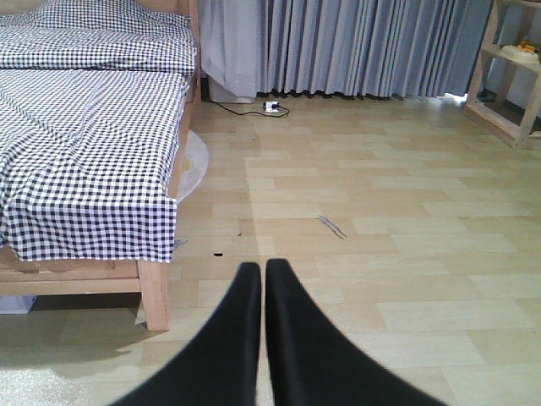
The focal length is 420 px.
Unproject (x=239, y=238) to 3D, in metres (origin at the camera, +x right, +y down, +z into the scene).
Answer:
(-0.083, 0.208, 1.669)

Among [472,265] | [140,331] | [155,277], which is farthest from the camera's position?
[472,265]

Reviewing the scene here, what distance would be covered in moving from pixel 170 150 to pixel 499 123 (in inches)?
93.99

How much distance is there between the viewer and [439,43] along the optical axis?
314.7cm

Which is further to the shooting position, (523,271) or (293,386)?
(523,271)

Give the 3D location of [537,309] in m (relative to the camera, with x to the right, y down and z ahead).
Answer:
(0.939, 0.415, 1.419)

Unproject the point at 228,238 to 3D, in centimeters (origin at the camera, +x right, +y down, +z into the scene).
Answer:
(-12.7, 20.4, 167.0)

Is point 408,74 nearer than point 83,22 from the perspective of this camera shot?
No

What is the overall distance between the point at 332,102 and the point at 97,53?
1.869 meters

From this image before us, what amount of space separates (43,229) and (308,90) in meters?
2.676

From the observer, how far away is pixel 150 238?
1.070 m

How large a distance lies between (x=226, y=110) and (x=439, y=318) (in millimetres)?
2048

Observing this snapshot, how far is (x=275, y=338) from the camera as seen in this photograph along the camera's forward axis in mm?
98

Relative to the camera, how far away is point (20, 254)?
1.044 metres

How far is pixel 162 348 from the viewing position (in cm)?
119.1

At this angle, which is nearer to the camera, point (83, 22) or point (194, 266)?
point (194, 266)

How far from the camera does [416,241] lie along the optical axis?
67.72 inches

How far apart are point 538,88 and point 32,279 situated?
2.682 m

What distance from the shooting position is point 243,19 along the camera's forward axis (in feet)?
9.192

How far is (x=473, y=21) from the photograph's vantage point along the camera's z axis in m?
3.069

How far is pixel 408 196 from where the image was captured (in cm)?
203.4

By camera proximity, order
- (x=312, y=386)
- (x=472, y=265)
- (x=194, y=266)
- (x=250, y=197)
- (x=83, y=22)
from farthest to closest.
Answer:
(x=83, y=22), (x=250, y=197), (x=472, y=265), (x=194, y=266), (x=312, y=386)

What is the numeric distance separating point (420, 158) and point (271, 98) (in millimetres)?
1280
